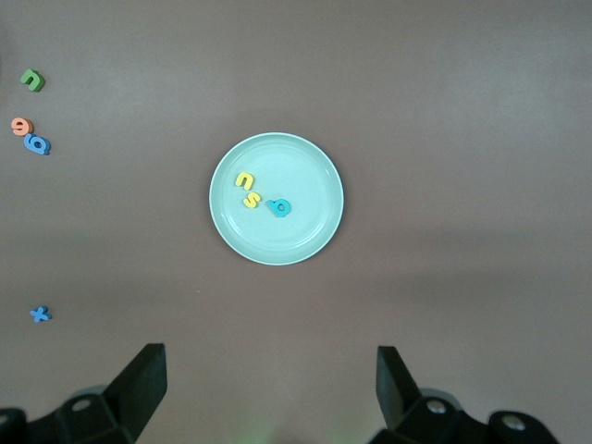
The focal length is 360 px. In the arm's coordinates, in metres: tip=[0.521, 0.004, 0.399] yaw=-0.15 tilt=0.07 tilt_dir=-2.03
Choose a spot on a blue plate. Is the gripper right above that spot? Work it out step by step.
Blue plate: pixel (290, 170)
Where the gripper would land: (294, 215)
Offset right in the picture ~ -0.004 m
Offset up in the picture ~ 0.069 m
Picture right, in the arm's axes = (cos(yaw), sin(yaw)) = (cos(-0.15), sin(-0.15)) = (0.989, -0.149)
Picture up, in the arm's axes = (-sin(yaw), cos(yaw)) = (0.149, 0.989)
Move = offset right * picture right + offset up * picture up = -0.004 * (0.989, -0.149) + 0.069 * (0.149, 0.989) = (0.006, 0.069) m
Target = tip + move = (0.521, 0.004) + (0.006, 0.069) = (0.527, 0.073) m
Distance to move = sqrt(0.006**2 + 0.069**2) = 0.069 m
Lined up (within 0.02 m)? 0.069 >= 0.02, so no
